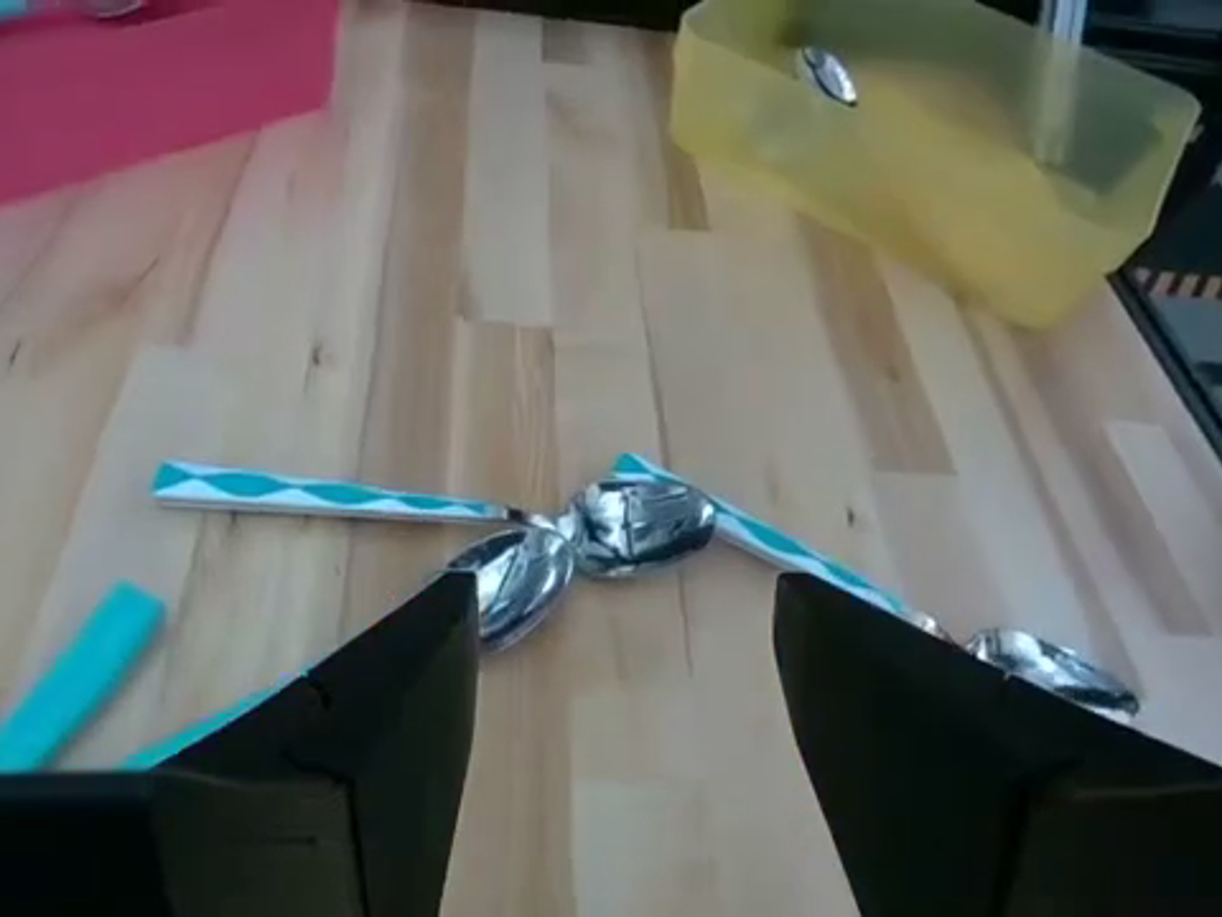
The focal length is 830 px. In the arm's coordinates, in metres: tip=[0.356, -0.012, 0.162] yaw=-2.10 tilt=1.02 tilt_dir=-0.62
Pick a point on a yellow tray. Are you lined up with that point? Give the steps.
Yellow tray: at (989, 212)
Where the gripper would land if lowered vertically: (510, 882)
Error right in the image ≈ 0.218 m
Error up in the image ≈ 0.291 m
Image right, in the arm's axes = (cos(yaw), sin(yaw)) = (cos(-2.10), sin(-2.10)) = (-0.505, -0.863)
Image up, in the arm's axes = (-sin(yaw), cos(yaw)) = (0.863, -0.505)
Move = error right * image right + error up * image up = 0.218 * (-0.505, -0.863) + 0.291 * (0.863, -0.505) = (0.141, -0.335) m
Target = tip + move = (0.356, -0.012) + (0.141, -0.335) = (0.497, -0.347) m
Length of the move = sqrt(0.141^2 + (-0.335)^2) = 0.363 m
Lined up (within 0.02 m)? 0.363 >= 0.02, so no
